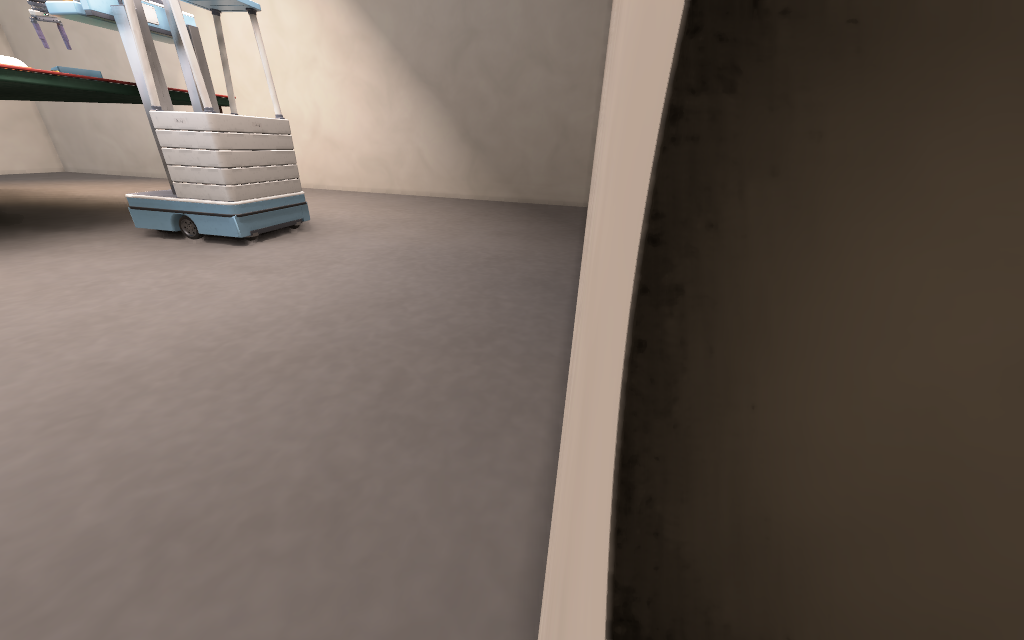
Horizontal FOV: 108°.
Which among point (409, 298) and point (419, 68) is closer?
point (409, 298)

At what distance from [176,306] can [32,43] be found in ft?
19.42

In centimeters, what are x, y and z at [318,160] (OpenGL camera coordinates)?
(-210.1, 173.2, -406.0)

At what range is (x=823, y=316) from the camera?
0.08 meters

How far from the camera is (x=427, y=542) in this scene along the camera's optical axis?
1.830 ft

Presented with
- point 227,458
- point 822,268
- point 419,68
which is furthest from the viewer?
point 419,68

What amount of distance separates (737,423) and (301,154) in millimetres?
4957

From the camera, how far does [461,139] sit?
12.083 feet

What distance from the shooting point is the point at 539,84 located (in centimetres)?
336.1

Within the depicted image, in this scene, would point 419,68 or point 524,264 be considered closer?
point 524,264

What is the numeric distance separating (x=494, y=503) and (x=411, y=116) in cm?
395.7

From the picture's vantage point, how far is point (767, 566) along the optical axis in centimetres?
9.0

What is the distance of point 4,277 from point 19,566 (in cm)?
167.6

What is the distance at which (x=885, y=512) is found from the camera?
0.197 feet

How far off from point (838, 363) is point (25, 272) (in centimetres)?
248.1

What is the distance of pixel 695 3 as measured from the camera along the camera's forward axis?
241 millimetres

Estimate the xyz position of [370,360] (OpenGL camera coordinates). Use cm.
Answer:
(-38.1, -10.9, -100.7)

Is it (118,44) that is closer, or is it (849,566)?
(849,566)

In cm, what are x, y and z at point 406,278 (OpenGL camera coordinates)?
(-45.4, 17.9, -161.0)

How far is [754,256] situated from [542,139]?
12.547 ft

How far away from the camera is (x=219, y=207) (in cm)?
190.2

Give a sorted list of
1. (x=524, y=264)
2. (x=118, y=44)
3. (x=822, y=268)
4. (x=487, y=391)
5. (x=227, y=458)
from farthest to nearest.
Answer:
1. (x=118, y=44)
2. (x=524, y=264)
3. (x=487, y=391)
4. (x=227, y=458)
5. (x=822, y=268)

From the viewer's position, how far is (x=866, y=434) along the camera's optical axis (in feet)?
0.22
